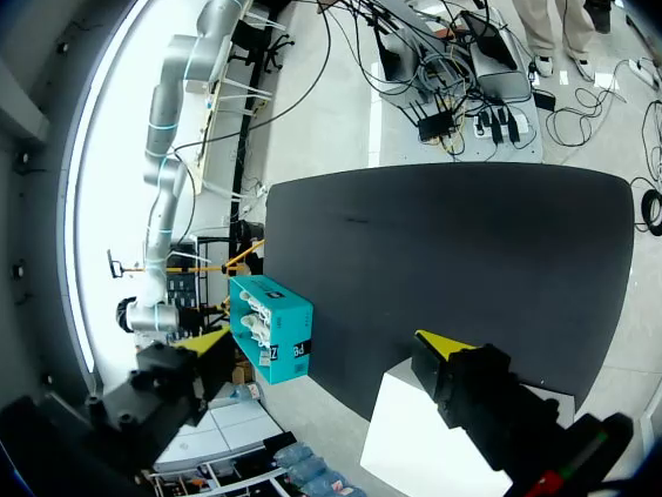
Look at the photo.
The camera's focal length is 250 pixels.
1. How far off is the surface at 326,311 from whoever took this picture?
Maybe 746 mm.
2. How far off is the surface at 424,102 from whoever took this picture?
Maybe 1073 mm.
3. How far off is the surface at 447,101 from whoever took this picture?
Maybe 988 mm.
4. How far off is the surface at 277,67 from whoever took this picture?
Maybe 2626 mm.
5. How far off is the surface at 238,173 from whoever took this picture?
Maybe 3454 mm.
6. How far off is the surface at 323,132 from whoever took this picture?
Maybe 1968 mm.
